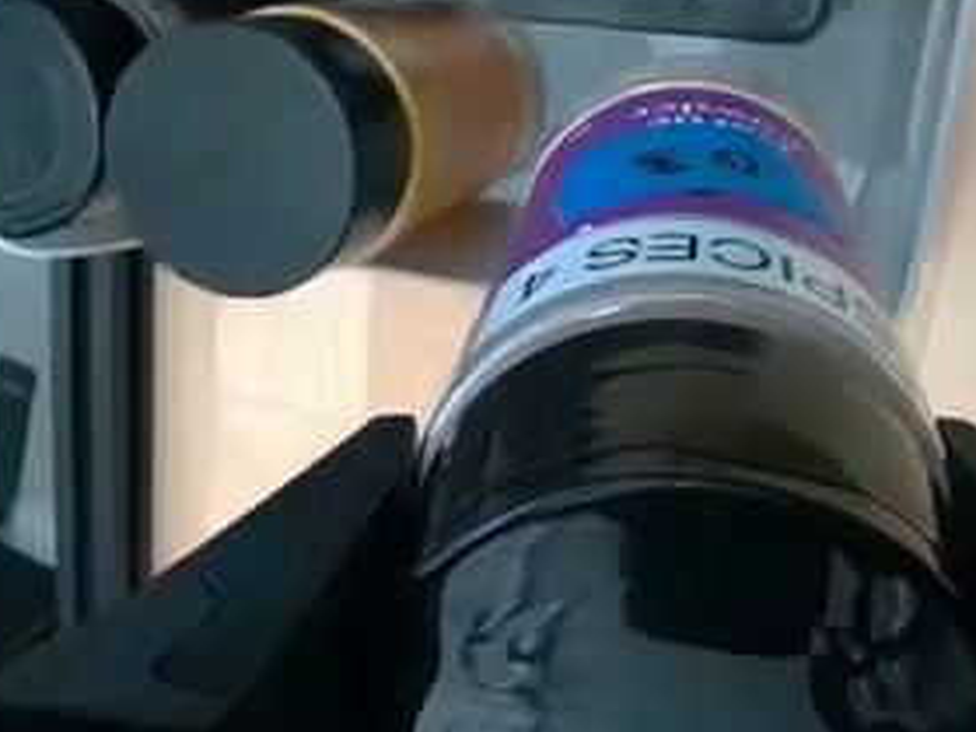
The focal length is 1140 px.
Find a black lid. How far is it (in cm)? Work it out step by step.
Position in the image: (257, 134)
Endpoints: (128, 212), (387, 82)
Span in pixels = √((387 − 128)² + (212 − 82)²) = 290 px
True span ≈ 4.6 cm
Depth = focal length × true span / span in pixels = 1140 × 4.6 / 290 = 18.1 cm
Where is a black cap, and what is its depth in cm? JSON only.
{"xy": [8, 54], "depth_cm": 18.4}
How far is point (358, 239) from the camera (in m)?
0.182
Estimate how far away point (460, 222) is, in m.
0.252
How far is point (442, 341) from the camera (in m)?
0.303
